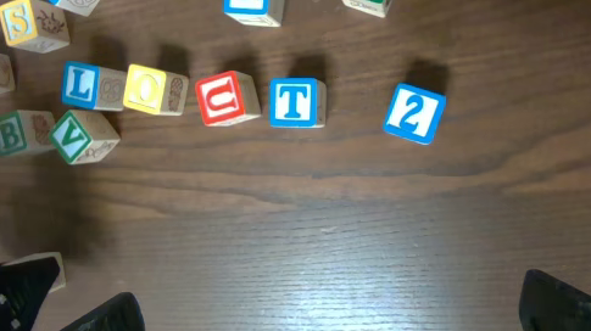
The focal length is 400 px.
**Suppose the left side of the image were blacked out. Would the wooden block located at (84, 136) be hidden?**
yes

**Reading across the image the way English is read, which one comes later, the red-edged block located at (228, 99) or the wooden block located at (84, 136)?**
the red-edged block

